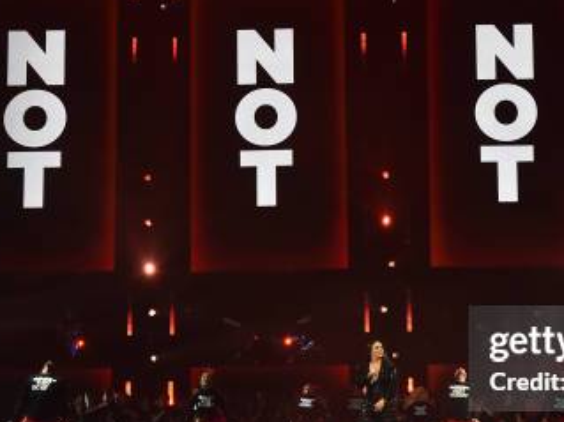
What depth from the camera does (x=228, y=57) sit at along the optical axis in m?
15.8

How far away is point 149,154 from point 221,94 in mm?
1335

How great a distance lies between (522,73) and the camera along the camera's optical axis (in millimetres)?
15115

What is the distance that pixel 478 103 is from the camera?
1514 centimetres

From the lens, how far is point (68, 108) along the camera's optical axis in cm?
1589

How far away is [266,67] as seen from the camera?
1563cm

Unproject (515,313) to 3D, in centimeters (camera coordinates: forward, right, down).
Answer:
(1470, 316, 139)

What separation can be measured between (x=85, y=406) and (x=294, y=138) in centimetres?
467

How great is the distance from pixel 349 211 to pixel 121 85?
148 inches

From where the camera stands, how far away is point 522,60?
1513 centimetres

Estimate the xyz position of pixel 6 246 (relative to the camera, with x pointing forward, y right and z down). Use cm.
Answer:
(1584, -387, 50)

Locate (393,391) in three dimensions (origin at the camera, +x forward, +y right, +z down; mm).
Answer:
(13404, 1367, 2218)

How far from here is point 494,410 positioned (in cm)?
1432

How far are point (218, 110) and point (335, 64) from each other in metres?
1.78

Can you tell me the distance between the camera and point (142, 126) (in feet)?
52.1

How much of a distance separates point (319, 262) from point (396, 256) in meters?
1.10

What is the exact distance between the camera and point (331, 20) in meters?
15.7

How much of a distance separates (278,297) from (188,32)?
4.01m
